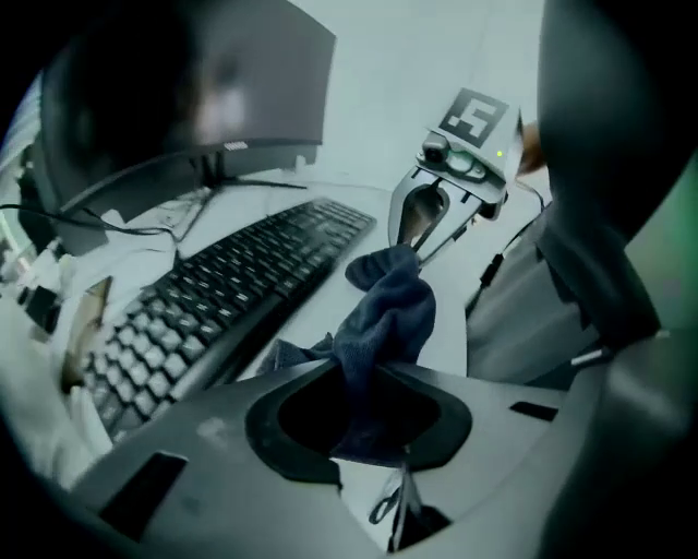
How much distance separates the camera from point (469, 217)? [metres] Roughly 0.130 metres.
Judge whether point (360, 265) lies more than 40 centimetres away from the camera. No
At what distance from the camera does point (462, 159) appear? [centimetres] About 11.7 centimetres from the camera.
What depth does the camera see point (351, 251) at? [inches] 9.1 inches from the camera.
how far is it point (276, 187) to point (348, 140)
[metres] Around 0.547 metres.
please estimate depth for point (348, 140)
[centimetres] Somewhere near 65.2 centimetres.
